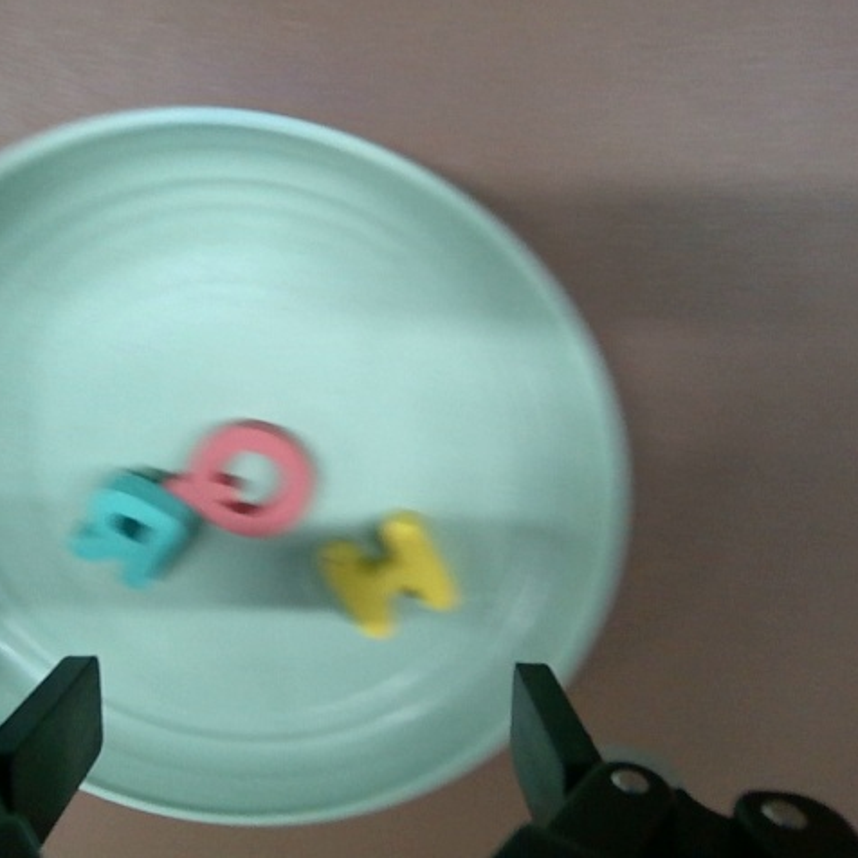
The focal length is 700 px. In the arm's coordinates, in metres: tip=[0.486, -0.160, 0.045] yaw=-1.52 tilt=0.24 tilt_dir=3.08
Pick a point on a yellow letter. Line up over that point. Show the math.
Yellow letter: pixel (390, 574)
Where the gripper would land: (321, 590)
Error right in the image ≈ 0.021 m
Error up in the image ≈ 0.010 m
Image right, in the arm's axes = (cos(yaw), sin(yaw)) = (cos(-1.52), sin(-1.52)) = (0.051, -0.999)
Image up, in the arm's axes = (-sin(yaw), cos(yaw)) = (0.999, 0.051)
Move = error right × image right + error up × image up = 0.021 × (0.051, -0.999) + 0.010 × (0.999, 0.051) = (0.011, -0.020) m
New position = tip + move = (0.486, -0.160) + (0.011, -0.020) = (0.497, -0.180) m
Distance to move = √(0.011² + (-0.020)²) = 0.023 m
Lined up already (within 0.02 m)? 0.023 ≥ 0.02, so no
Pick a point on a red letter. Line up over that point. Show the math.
Red letter: pixel (247, 482)
Where the gripper would land: (321, 590)
Error right in the image ≈ -0.019 m
Error up in the image ≈ 0.036 m
Image right, in the arm's axes = (cos(yaw), sin(yaw)) = (cos(-1.52), sin(-1.52)) = (0.051, -0.999)
Image up, in the arm's axes = (-sin(yaw), cos(yaw)) = (0.999, 0.051)
Move = error right × image right + error up × image up = -0.019 × (0.051, -0.999) + 0.036 × (0.999, 0.051) = (0.035, 0.021) m
New position = tip + move = (0.486, -0.160) + (0.035, 0.021) = (0.521, -0.139) m
Distance to move = √(0.035² + 0.021²) = 0.041 m
Lined up already (within 0.02 m)? 0.041 ≥ 0.02, so no
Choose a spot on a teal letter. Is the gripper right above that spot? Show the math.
Teal letter: pixel (136, 527)
Where the gripper would land: (321, 590)
Error right in the image ≈ -0.050 m
Error up in the image ≈ 0.026 m
Image right, in the arm's axes = (cos(yaw), sin(yaw)) = (cos(-1.52), sin(-1.52)) = (0.051, -0.999)
Image up, in the arm's axes = (-sin(yaw), cos(yaw)) = (0.999, 0.051)
Move = error right × image right + error up × image up = -0.050 × (0.051, -0.999) + 0.026 × (0.999, 0.051) = (0.023, 0.051) m
New position = tip + move = (0.486, -0.160) + (0.023, 0.051) = (0.509, -0.109) m
Distance to move = √(0.023² + 0.051²) = 0.056 m
Lined up (within 0.02 m)? 0.056 ≥ 0.02, so no
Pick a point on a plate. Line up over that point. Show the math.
Plate: pixel (220, 265)
Where the gripper would land: (321, 590)
Error right in the image ≈ -0.022 m
Error up in the image ≈ 0.095 m
Image right, in the arm's axes = (cos(yaw), sin(yaw)) = (cos(-1.52), sin(-1.52)) = (0.051, -0.999)
Image up, in the arm's axes = (-sin(yaw), cos(yaw)) = (0.999, 0.051)
Move = error right × image right + error up × image up = -0.022 × (0.051, -0.999) + 0.095 × (0.999, 0.051) = (0.094, 0.027) m
New position = tip + move = (0.486, -0.160) + (0.094, 0.027) = (0.580, -0.133) m
Distance to move = √(0.094² + 0.027²) = 0.098 m
Lined up already (within 0.02 m)? 0.098 ≥ 0.02, so no
